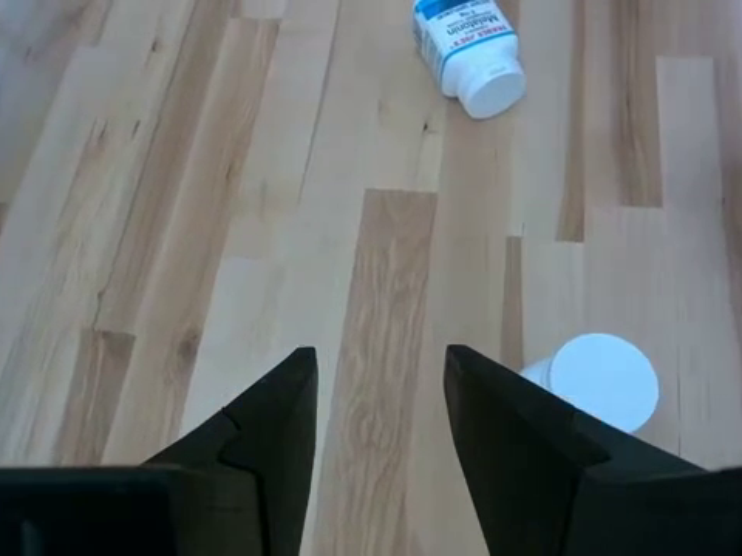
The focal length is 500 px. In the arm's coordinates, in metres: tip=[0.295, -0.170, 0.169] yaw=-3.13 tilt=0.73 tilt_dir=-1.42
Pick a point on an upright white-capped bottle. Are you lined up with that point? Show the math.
Upright white-capped bottle: at (602, 379)
Spot straight below the gripper: (394, 436)
Error right in the picture ≈ 0.081 m
Error up in the picture ≈ 0.014 m
Picture right, in the arm's axes = (cos(yaw), sin(yaw)) = (cos(-3.13), sin(-3.13)) = (-1.000, -0.012)
Picture up, in the arm's axes = (-sin(yaw), cos(yaw)) = (0.012, -1.000)
Move = error right * picture right + error up * picture up = 0.081 * (-1.000, -0.012) + 0.014 * (0.012, -1.000) = (-0.081, -0.015) m
Goal = tip + move = (0.295, -0.170) + (-0.081, -0.015) = (0.214, -0.185) m
Length of the move = sqrt((-0.081)^2 + (-0.015)^2) = 0.082 m
Lined up (within 0.02 m)? 0.082 >= 0.02, so no
